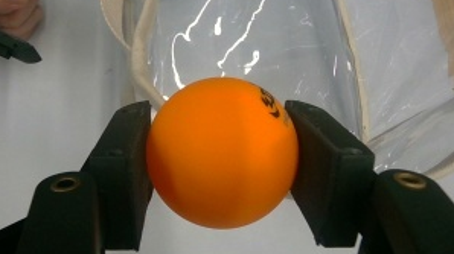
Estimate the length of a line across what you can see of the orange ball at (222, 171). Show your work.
Actual size ≈ 4.2 cm
Endpoints: (222, 78), (222, 227)
Size in pixels = 227 − 78 = 149 px
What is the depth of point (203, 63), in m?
0.36
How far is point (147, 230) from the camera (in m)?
0.32
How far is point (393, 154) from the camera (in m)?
0.33
